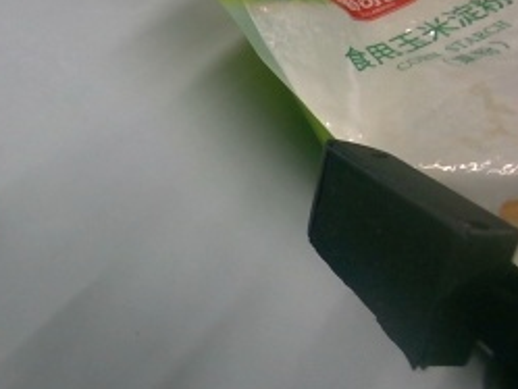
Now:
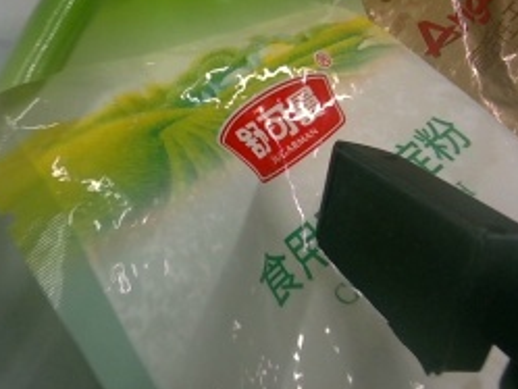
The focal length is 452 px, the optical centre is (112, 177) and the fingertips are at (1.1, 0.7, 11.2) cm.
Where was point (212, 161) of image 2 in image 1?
[319, 2]
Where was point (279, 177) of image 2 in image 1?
[364, 22]
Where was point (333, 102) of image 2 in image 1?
out of view
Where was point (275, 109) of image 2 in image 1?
out of view
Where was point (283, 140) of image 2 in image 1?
[370, 7]
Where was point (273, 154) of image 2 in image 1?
[362, 11]
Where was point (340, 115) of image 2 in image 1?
out of view
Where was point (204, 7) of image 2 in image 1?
out of view
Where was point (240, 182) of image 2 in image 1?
[337, 14]
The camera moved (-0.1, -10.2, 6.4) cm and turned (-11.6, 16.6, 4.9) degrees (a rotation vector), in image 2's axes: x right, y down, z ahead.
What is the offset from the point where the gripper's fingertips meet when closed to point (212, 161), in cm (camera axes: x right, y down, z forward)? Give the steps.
Match in image 1: (319, 2)
Lens distortion: small
Corrected for the turn = (319, 2) rotated by (11.6, -16.6, -4.9) degrees = (169, -106)
Shift in y = -106 - 161 = -267 px
Pixels from centre = -106 - 177 = -283 px
Depth = (focal length * move down - pixels from centre * move ahead) / shift = (452 * (-10.2) - (-283) * 6.4) / (-267) = (-4610.4 - (-1811.2)) / (-267) = -2799.2 / (-267) = 10.5 cm
Right of the camera = (x - centre x) * depth / focal length = (212 - 112) * 10.5 / 452 = 2.3 cm
Down from the camera = (y - centre y) * depth / focal length = (161 - 177) * 10.5 / 452 = -0.4 cm
From the fingertips = (right, down, depth) - fingertips = (2.3, -0.4, 10.5) - (1.1, 0.7, 11.2) = (1.2, -1.1, -0.7) cm
Would closing now pinch that exact spot? maybe
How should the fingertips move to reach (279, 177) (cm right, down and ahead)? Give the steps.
Match in image 1: (364, 22)
Lens distortion: small
Corrected for the turn = (364, 22) rotated by (11.6, -16.6, -4.9) degrees = (210, -82)
Shift in y = -82 - 177 = -259 px
Pixels from centre = -82 - 177 = -259 px
Depth = (focal length * move down - pixels from centre * move ahead) / shift = (452 * (-10.2) - (-259) * 6.4) / (-259) = (-4610.4 - (-1657.6)) / (-259) = -2952.8 / (-259) = 11.4 cm
Right of the camera = (x - centre x) * depth / focal length = (279 - 112) * 11.4 / 452 = 4.2 cm
Down from the camera = (y - centre y) * depth / focal length = (177 - 177) * 11.4 / 452 = 0.0 cm
From the fingertips = (right, down, depth) - fingertips = (4.2, 0.0, 11.4) - (1.1, 0.7, 11.2) = (3.1, -0.7, 0.2) cm
Would closing now pinch that exact spot? maybe
